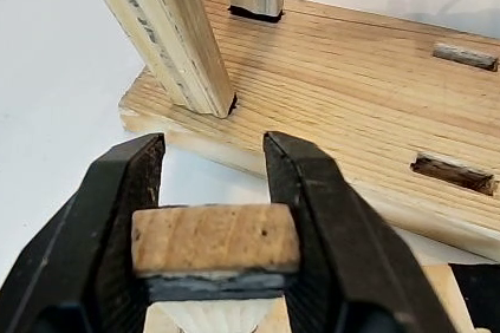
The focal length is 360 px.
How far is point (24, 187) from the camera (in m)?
0.204
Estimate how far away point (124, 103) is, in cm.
20.6
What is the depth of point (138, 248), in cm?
6.7
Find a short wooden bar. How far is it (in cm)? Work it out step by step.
Position in the image: (215, 239)
Endpoints: (131, 255), (299, 250)
Apparent span = √((299 - 131)² + (255 - 250)²) = 168 px
Actual span ≈ 3.1 cm
Depth = focal length × actual span / apparent span = 360 × 3.1 / 168 = 6.6 cm
